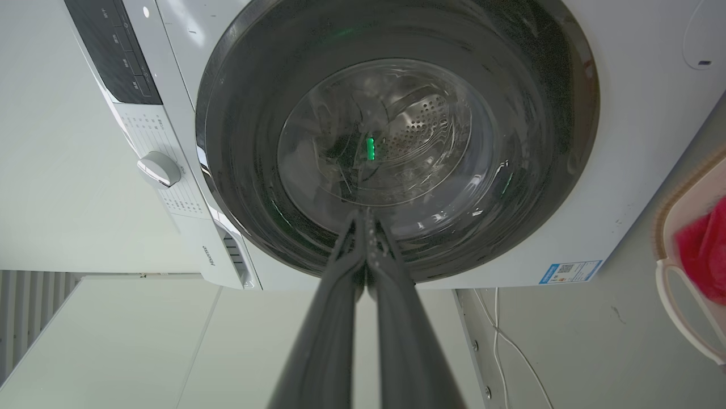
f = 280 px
[request] Find the depth of the point at (472, 115).
[reply] 365 millimetres
[request] Find the depth of the point at (574, 350).
[reply] 686 millimetres
[request] Find the depth of the point at (611, 176).
[reply] 428 millimetres
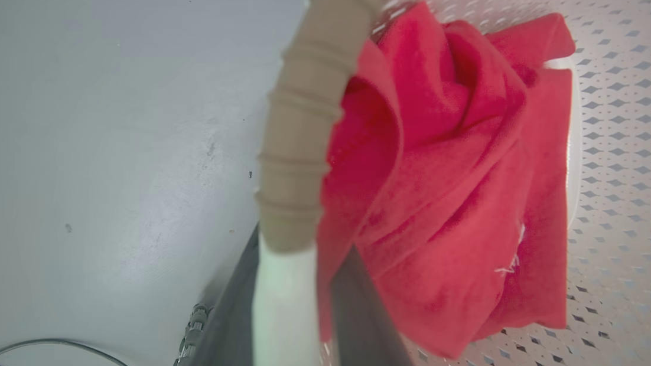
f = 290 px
[request] Find the depth of the point at (147, 240).
[reply] 446 millimetres
[request] Find the depth of the point at (184, 222).
[reply] 454 millimetres
[request] Find the depth of the point at (66, 94).
[reply] 390 millimetres
